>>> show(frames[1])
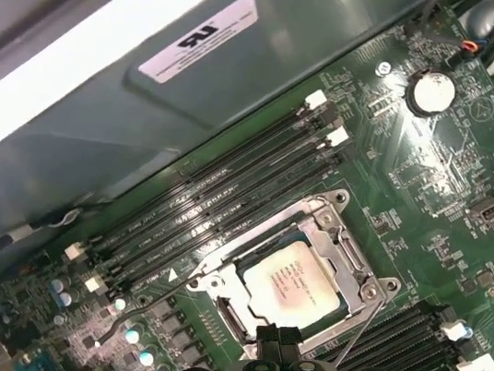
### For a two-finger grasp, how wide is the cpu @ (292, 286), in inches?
1.8 inches

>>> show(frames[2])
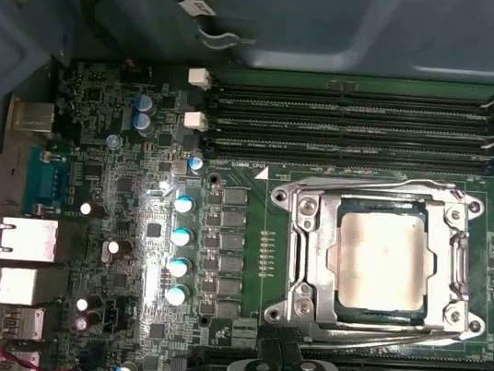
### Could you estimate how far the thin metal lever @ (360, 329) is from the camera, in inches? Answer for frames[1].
8.1 inches

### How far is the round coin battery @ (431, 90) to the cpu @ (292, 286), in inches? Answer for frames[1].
4.9 inches

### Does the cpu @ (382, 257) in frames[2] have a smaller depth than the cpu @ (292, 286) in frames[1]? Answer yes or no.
yes

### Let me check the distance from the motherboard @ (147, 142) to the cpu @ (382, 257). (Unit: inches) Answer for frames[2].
4.9 inches

